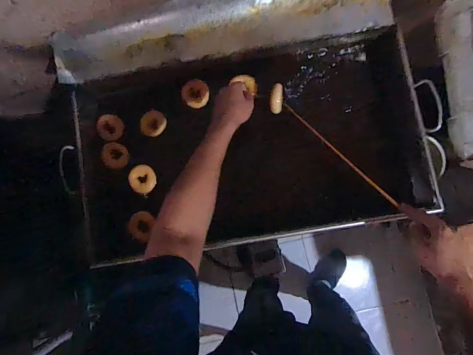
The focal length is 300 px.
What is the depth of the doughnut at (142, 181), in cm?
85.5
